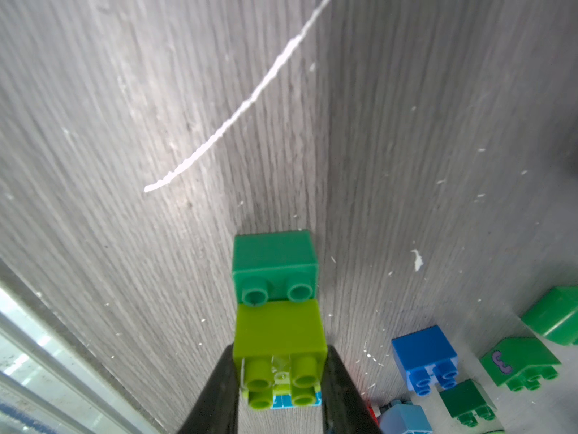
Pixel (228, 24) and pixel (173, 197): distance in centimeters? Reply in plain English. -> They're about 5.3 cm apart.
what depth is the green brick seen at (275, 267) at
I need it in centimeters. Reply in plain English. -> 8.2 cm or so.
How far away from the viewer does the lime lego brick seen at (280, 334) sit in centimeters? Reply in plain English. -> It's roughly 7.8 cm from the lens.
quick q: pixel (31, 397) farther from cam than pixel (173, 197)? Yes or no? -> yes
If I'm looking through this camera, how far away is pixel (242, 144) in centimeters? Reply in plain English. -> Depth: 7.8 cm.
